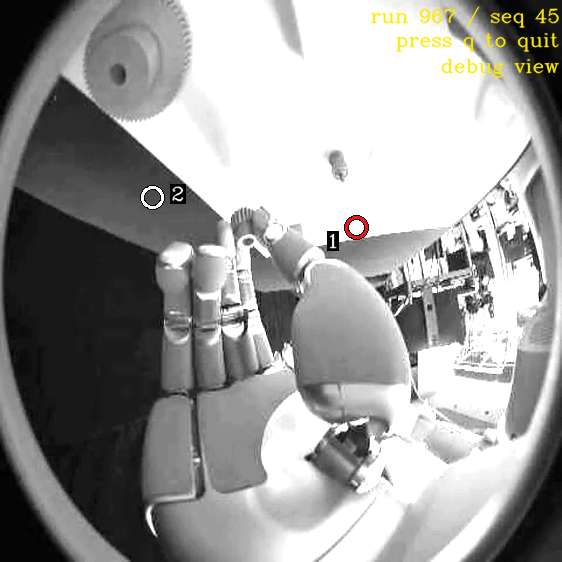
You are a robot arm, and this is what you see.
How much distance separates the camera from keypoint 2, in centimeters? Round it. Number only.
13
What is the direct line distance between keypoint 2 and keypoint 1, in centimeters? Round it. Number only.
26
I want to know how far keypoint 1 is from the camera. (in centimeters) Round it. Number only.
21
